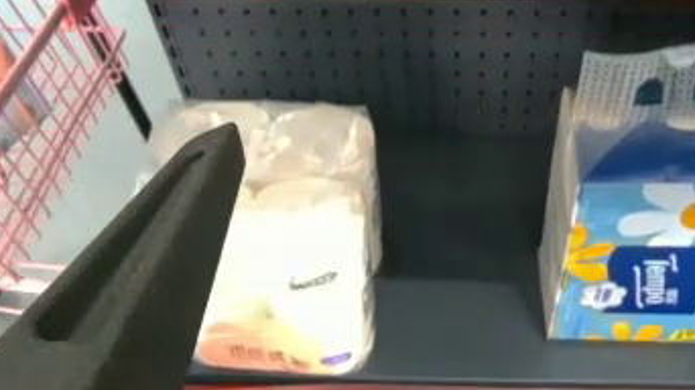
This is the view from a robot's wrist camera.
| pixel x=580, y=100-pixel x=303, y=372 closer to camera | pixel x=580, y=100 |
| pixel x=242, y=336 depth estimate | 53 centimeters |
| camera depth of pixel x=537, y=386 | 53 centimeters |
| pixel x=425, y=218/pixel x=104, y=267 farther from lens | pixel x=425, y=218 |
| pixel x=259, y=332 depth | 52 centimeters |
| Distance (pixel x=303, y=372, pixel x=242, y=336) | 6 centimeters |
